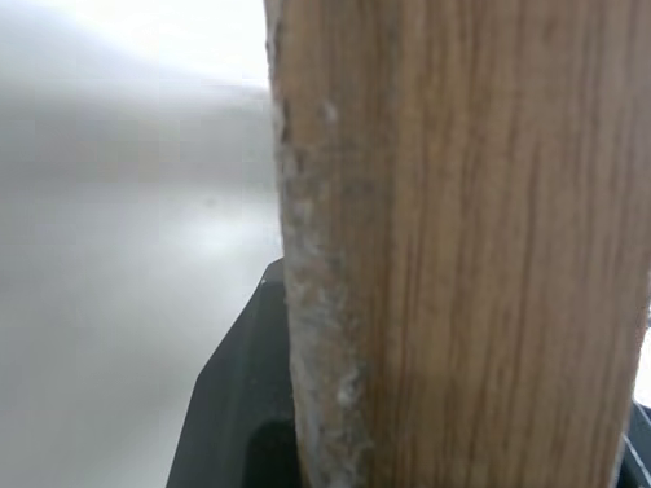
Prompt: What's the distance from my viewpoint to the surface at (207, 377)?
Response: around 0.065 m

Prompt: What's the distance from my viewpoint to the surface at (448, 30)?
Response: around 0.041 m

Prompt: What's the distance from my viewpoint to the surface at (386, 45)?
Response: around 0.042 m

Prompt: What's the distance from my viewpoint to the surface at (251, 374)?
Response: around 0.064 m

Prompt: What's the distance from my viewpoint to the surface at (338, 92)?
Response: around 0.044 m

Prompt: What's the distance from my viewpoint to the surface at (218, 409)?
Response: around 0.061 m

